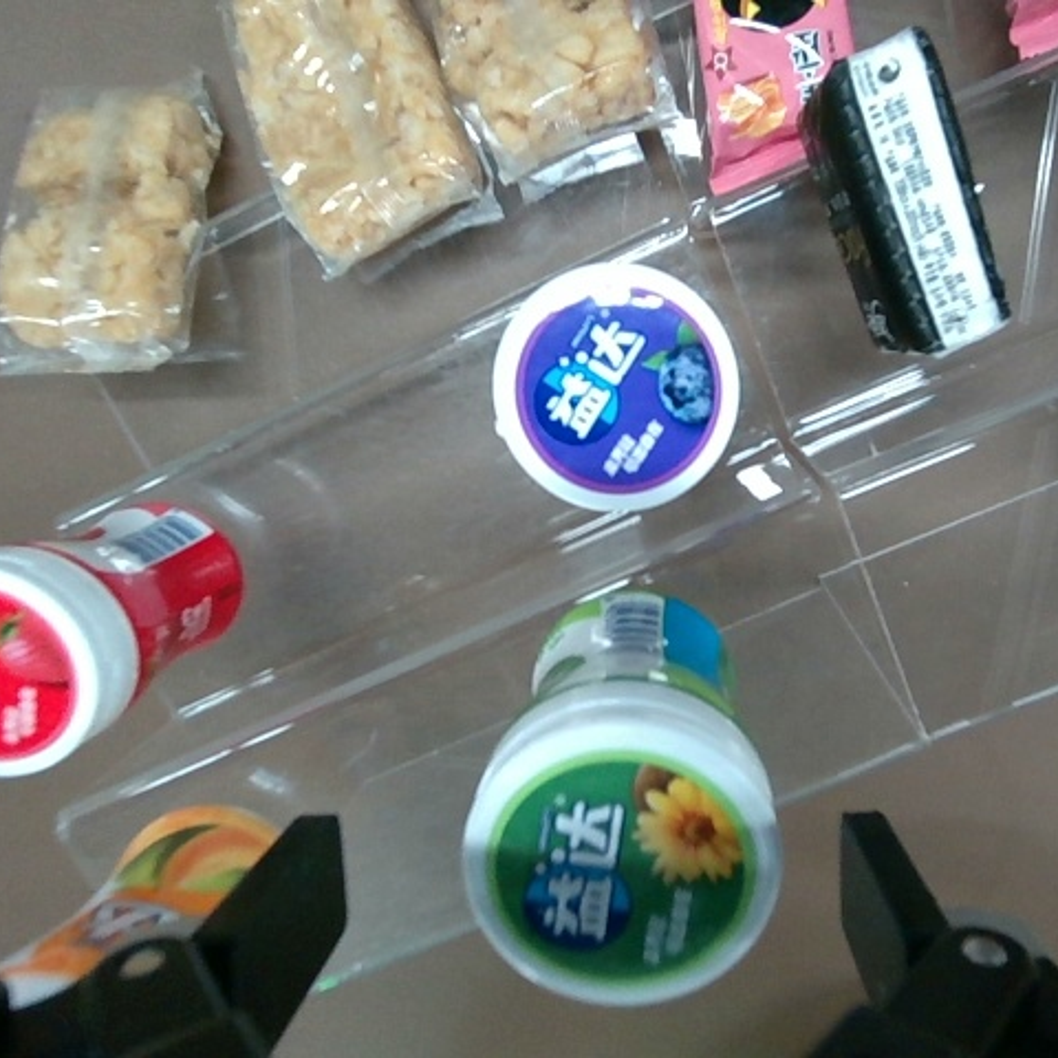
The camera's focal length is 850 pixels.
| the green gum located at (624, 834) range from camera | 141 mm |
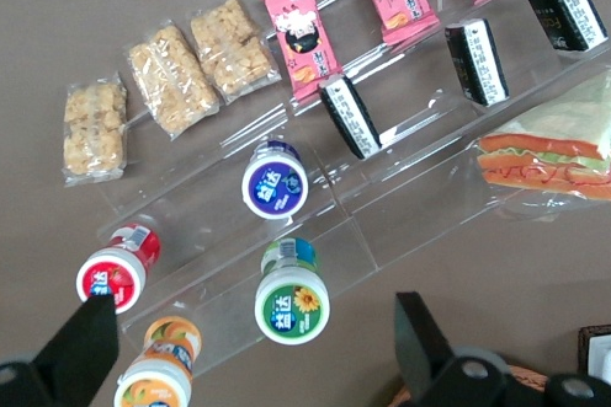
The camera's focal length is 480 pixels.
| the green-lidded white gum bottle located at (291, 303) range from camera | 343 mm |
